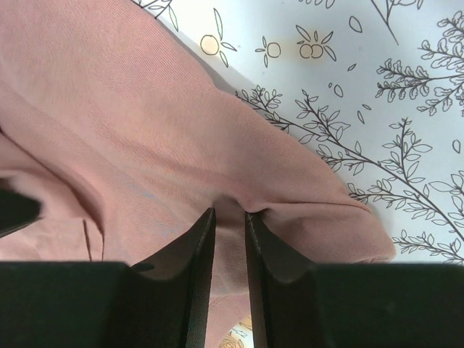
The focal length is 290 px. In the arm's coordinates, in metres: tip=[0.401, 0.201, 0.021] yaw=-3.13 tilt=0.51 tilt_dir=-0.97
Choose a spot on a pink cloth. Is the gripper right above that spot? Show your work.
Pink cloth: pixel (123, 137)
Going straight down, the gripper lands at: (230, 211)
Offset right in the image ≈ -0.057 m
Offset up in the image ≈ 0.037 m
Image right, in the arm's axes = (cos(yaw), sin(yaw)) = (cos(-3.13), sin(-3.13)) = (-1.000, -0.012)
Image up, in the arm's axes = (-sin(yaw), cos(yaw)) = (0.012, -1.000)
Move = offset right · image right + offset up · image up = -0.057 · (-1.000, -0.012) + 0.037 · (0.012, -1.000) = (0.057, -0.036) m
New position = tip + move = (0.401, 0.201) + (0.057, -0.036) = (0.458, 0.165) m
Distance to move = √(0.057² + (-0.036)²) = 0.067 m
Lined up (within 0.02 m)? 0.067 ≥ 0.02, so no
